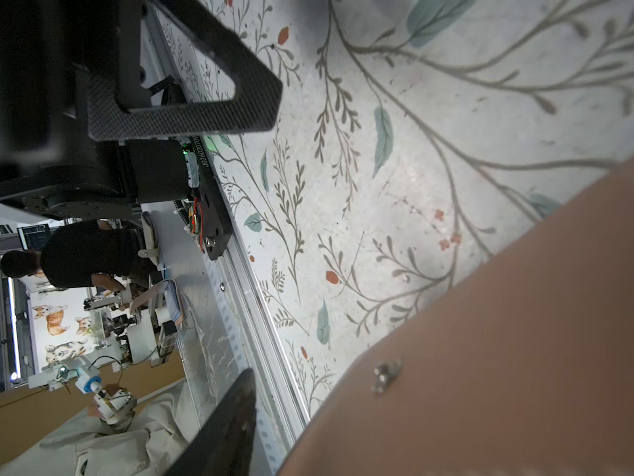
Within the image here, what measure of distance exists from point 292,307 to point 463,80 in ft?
0.530

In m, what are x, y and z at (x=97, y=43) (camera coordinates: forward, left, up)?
(0.088, 0.073, 0.061)

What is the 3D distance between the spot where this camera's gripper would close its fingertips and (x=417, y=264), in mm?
58

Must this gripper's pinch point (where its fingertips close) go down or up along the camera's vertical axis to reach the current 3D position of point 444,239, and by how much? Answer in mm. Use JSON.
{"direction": "up", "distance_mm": 48}

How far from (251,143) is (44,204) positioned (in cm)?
17.4

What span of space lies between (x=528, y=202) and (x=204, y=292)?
0.382 metres

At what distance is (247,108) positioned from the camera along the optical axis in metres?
0.085

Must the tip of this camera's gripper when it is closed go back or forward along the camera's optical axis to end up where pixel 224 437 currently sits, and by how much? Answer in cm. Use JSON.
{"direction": "back", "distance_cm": 3.0}

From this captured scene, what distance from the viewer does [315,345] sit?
0.595ft

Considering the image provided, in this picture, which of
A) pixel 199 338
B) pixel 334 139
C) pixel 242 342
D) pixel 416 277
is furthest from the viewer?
pixel 199 338

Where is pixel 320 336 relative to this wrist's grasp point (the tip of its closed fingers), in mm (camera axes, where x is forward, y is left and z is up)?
(79, -3, -11)

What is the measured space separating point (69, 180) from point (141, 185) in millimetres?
56

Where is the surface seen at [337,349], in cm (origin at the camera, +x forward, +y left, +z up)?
(16.3, -1.2, -6.3)

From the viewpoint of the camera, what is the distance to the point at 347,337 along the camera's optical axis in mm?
153

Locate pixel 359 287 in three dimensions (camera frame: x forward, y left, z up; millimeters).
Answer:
(138, -22, -24)

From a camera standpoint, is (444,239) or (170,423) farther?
(170,423)

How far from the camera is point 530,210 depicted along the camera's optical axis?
0.077 meters

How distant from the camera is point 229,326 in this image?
1.037ft

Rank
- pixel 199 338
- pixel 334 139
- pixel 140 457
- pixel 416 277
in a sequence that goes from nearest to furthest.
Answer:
pixel 416 277, pixel 334 139, pixel 199 338, pixel 140 457

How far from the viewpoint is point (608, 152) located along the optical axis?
6.4 cm

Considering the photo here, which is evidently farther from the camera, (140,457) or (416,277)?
(140,457)

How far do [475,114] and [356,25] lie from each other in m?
0.065

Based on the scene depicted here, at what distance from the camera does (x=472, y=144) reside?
86mm

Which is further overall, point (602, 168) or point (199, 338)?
point (199, 338)

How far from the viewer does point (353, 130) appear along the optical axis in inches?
4.86

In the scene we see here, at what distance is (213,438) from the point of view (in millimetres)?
65

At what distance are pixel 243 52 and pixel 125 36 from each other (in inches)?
1.78
